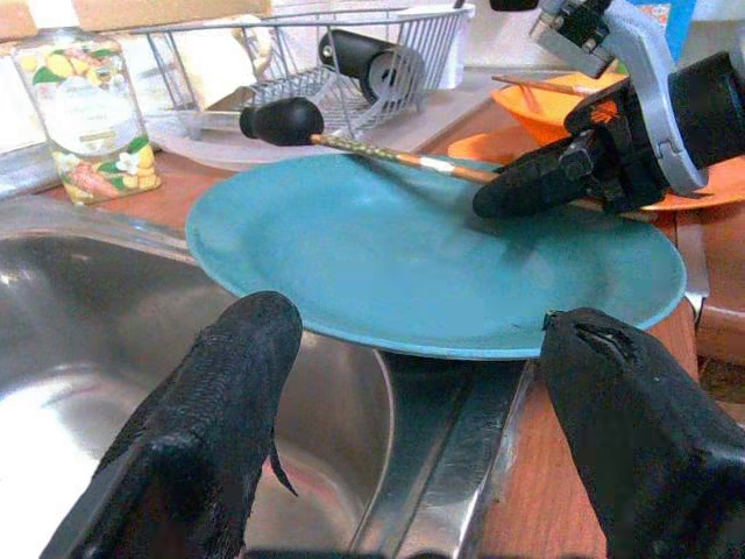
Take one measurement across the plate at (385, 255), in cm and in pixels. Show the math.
Actual span ~ 20.3 cm
Endpoints: (193, 209), (658, 321)
Span in pixels = sqrt((658 - 193)**2 + (321 - 209)**2) = 478 px
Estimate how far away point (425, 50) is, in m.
0.56
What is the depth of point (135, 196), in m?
0.40
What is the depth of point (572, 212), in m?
0.26
